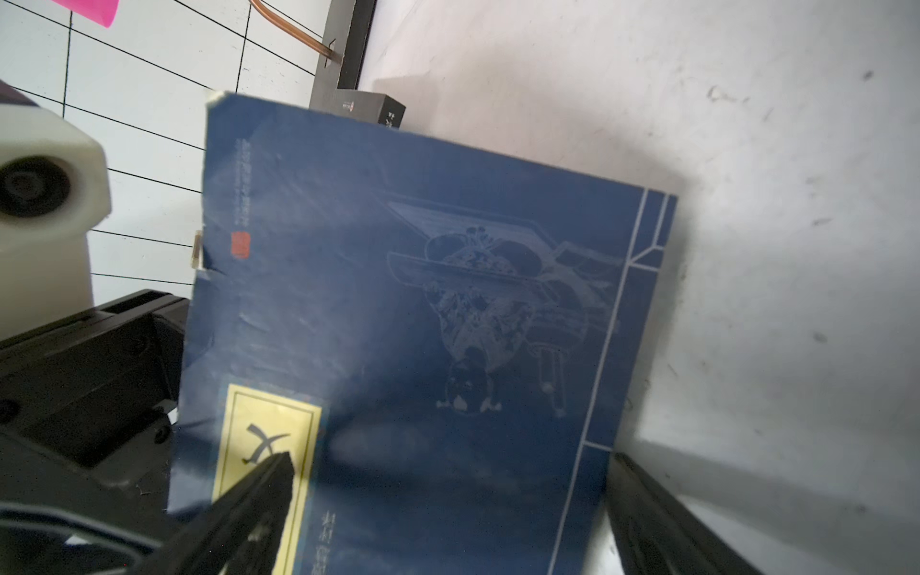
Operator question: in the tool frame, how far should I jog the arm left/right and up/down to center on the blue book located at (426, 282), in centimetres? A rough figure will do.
1 cm left, 5 cm up

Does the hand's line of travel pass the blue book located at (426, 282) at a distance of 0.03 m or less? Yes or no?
no

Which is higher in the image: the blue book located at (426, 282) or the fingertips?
the blue book located at (426, 282)

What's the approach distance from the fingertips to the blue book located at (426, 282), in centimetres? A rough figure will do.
~2 cm

